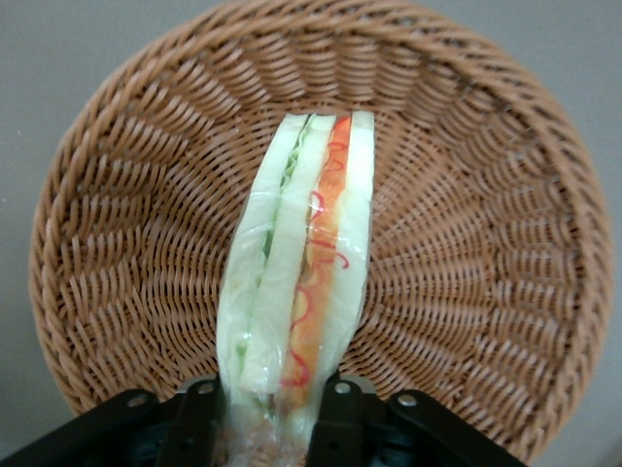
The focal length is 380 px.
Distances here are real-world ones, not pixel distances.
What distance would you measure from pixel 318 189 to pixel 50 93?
0.606 feet

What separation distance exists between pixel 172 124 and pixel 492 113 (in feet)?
0.53

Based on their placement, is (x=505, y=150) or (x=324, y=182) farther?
(x=505, y=150)

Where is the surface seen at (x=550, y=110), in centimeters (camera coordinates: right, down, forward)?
(10.5, -5.7, 16.6)

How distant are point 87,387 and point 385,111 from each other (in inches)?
8.83

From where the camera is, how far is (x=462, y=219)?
0.728 ft

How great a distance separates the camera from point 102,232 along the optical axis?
208 mm

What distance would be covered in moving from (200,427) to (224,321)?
0.05 meters

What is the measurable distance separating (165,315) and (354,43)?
0.19m

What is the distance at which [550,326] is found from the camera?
201 mm

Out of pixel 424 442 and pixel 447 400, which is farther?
pixel 447 400

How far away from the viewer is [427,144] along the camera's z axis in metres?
0.21

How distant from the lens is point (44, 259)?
0.612 ft

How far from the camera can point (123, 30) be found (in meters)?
0.22

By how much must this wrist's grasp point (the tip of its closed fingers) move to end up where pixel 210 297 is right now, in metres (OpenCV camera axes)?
(-0.052, -0.016, 0.070)

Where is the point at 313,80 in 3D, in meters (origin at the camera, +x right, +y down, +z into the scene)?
(0.000, -0.083, 0.197)

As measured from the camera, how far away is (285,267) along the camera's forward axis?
14.4cm

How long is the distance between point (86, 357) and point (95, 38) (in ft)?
0.60

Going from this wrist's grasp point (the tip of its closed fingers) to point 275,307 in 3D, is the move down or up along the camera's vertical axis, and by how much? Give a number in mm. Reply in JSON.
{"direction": "up", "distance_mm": 27}

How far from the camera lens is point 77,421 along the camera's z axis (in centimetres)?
10.1

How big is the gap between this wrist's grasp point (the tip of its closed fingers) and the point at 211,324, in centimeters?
8.9

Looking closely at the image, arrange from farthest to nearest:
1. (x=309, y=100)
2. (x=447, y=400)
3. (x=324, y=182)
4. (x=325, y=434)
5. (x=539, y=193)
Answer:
1. (x=447, y=400)
2. (x=309, y=100)
3. (x=539, y=193)
4. (x=324, y=182)
5. (x=325, y=434)

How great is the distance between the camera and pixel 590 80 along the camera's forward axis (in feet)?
0.73

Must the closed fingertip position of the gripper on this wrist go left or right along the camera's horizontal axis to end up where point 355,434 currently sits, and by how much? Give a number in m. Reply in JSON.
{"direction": "right", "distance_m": 0.022}

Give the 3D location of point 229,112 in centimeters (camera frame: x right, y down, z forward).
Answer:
(-4.7, -7.1, 21.0)

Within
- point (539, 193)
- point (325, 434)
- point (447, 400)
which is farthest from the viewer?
point (447, 400)

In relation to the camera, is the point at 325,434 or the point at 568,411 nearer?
the point at 325,434
